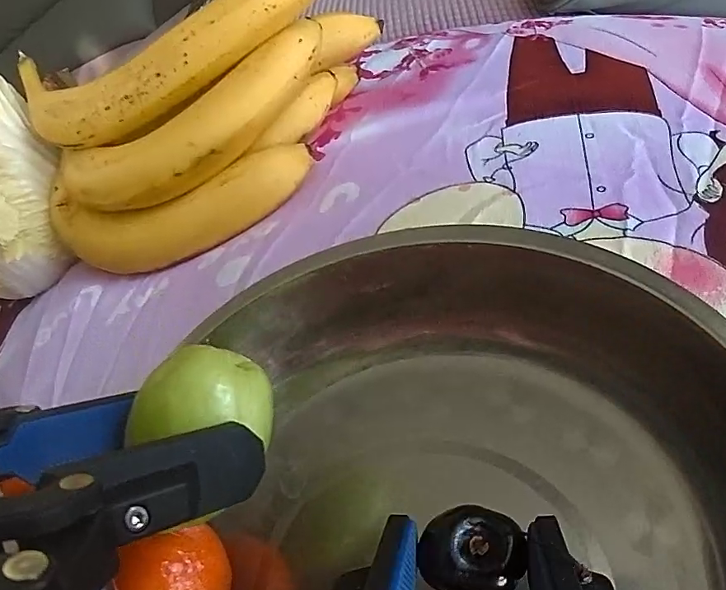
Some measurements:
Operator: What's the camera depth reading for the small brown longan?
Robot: not in the image
